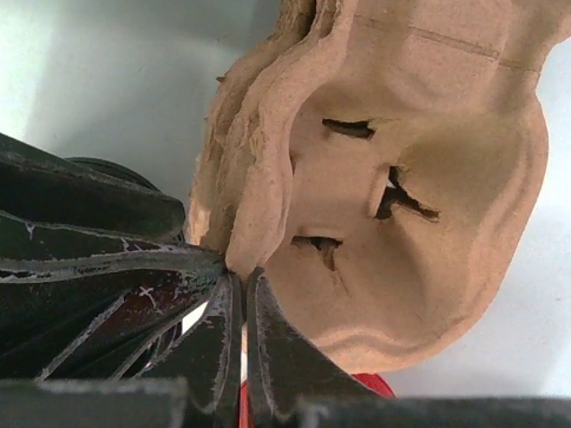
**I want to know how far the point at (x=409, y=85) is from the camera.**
Roughly 0.146 metres.

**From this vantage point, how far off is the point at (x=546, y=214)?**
Roughly 0.266 metres.

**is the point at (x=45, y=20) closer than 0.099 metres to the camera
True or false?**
False.

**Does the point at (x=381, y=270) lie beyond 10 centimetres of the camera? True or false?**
True.

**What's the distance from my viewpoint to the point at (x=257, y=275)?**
Roughly 0.137 metres.

